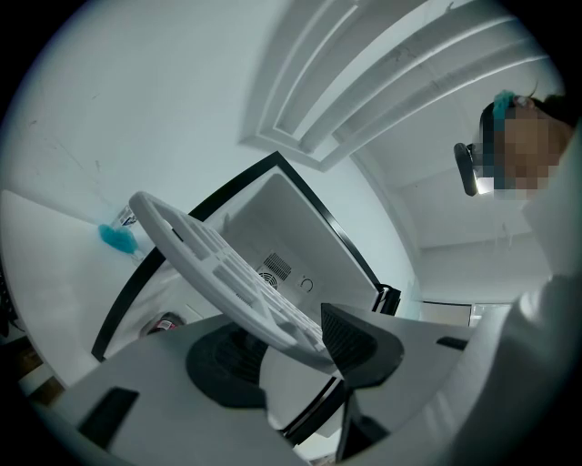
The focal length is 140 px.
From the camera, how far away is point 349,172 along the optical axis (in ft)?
4.18

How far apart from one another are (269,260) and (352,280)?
0.24 m

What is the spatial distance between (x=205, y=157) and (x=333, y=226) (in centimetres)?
73.9

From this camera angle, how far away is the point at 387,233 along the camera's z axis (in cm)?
145.2

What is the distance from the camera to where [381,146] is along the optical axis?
1.39 meters

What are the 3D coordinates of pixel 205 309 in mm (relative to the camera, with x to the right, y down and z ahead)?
(-231, 196, 295)

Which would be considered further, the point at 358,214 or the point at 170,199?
the point at 358,214

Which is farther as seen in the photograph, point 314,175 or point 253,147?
point 314,175

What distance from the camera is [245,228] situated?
0.38 m

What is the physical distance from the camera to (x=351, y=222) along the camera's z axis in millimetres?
1132

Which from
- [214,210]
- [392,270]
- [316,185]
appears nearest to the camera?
[214,210]

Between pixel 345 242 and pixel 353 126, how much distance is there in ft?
6.29

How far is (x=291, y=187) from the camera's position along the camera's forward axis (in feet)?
0.74

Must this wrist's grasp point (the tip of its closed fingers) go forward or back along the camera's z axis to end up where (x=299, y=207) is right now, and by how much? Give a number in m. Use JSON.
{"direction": "forward", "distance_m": 0.140}

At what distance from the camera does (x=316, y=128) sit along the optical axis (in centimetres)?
81.3

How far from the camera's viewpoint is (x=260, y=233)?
0.40m

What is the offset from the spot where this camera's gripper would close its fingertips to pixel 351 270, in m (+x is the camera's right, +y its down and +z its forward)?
(0.127, 0.030, 0.190)

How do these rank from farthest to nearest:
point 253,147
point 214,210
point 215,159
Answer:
point 253,147
point 215,159
point 214,210

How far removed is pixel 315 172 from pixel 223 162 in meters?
0.68

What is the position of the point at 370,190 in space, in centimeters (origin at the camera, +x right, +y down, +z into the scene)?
(88.3, -51.1, 141.2)

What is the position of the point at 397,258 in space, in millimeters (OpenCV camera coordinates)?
(1338, 306, 1500)

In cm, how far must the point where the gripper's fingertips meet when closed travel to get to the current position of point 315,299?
37.7

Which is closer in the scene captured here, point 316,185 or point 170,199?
point 170,199

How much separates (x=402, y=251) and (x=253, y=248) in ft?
6.69

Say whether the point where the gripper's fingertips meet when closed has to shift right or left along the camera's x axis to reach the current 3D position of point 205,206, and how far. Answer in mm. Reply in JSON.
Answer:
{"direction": "left", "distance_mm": 122}

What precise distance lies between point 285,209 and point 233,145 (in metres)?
0.76

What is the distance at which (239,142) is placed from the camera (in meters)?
0.75
